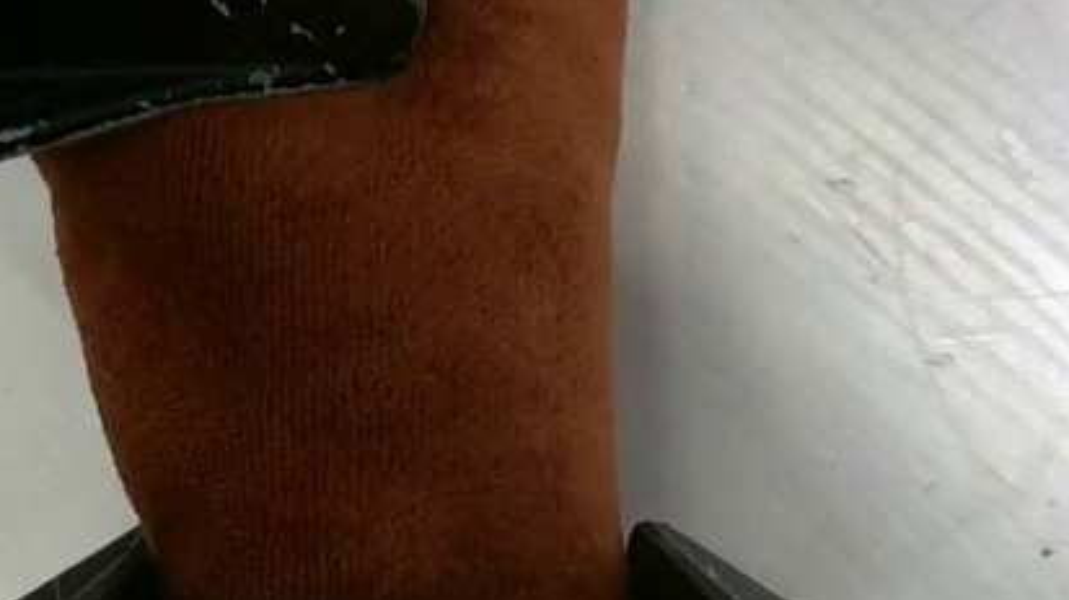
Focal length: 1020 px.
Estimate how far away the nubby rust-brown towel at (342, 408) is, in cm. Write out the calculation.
Actual size: about 6.5 cm
Edges: (103, 410), (613, 407)
Size in the image = sqrt((613 - 103)^2 + (410 - 407)^2) = 510 px
Depth = focal length * actual size / size in the image = 1020 * 6.5 / 510 = 13.0 cm
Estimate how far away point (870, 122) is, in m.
0.147
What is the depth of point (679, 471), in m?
0.163
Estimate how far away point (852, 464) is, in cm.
15.5
